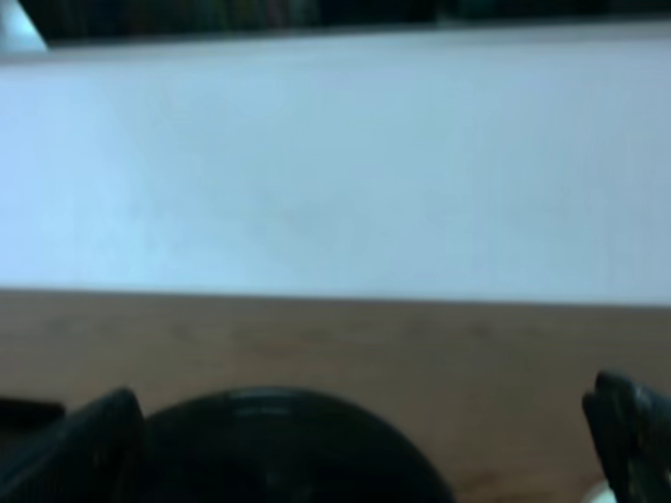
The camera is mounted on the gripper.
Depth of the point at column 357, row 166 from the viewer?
The range from the camera to the point at column 357, row 166 is 629 mm.
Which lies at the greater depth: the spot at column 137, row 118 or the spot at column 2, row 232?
From the camera's viewpoint, the farther of the spot at column 137, row 118 and the spot at column 2, row 232 is the spot at column 2, row 232.
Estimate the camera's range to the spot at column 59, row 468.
The spot at column 59, row 468 sits 72 mm from the camera.
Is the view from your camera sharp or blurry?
Blurry
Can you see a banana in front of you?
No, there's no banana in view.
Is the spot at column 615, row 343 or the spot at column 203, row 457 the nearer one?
Measured from the camera, the closer of the spot at column 615, row 343 and the spot at column 203, row 457 is the spot at column 203, row 457.
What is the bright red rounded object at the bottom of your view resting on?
The rounded object is black, not red; it's over a brown wooden surface.
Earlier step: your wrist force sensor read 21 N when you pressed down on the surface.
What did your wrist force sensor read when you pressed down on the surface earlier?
My wrist force sensor read 21 N.
